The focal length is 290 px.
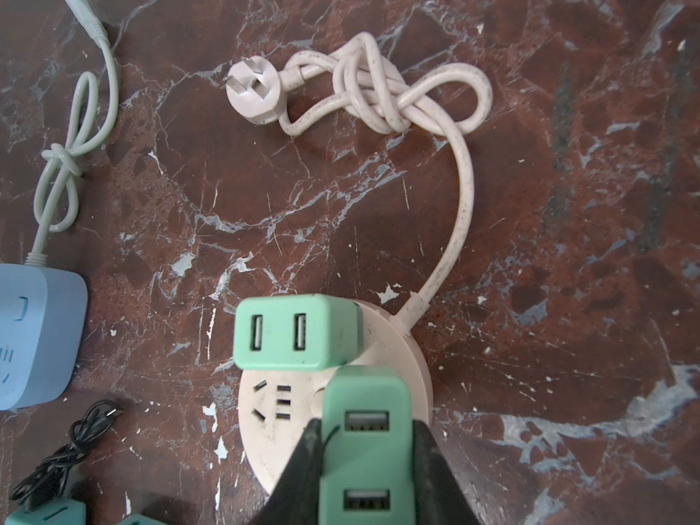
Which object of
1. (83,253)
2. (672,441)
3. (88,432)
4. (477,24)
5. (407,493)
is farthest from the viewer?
(83,253)

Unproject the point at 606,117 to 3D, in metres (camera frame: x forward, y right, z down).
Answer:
(0.152, 0.137, -0.073)

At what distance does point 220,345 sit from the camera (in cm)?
20.6

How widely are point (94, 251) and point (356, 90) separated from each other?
25.4 cm

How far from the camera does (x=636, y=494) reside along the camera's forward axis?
124 mm

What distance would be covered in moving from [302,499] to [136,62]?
1.188 feet

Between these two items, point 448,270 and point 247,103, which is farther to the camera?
point 247,103

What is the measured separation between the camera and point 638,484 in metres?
0.125

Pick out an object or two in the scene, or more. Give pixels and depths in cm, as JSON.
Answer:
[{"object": "green plug", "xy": [365, 454], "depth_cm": 8.0}]

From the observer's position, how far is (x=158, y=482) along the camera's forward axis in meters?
0.203

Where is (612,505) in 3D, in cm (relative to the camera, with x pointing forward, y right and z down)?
(12.6, 11.8, 10.2)

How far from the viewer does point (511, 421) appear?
0.144 metres

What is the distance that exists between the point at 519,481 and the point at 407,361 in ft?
0.258

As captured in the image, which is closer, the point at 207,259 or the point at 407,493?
the point at 407,493

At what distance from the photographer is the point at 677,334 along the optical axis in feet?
0.421

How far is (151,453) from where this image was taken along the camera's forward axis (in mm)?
209

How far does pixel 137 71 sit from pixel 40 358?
23.7cm

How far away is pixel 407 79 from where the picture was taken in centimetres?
19.3
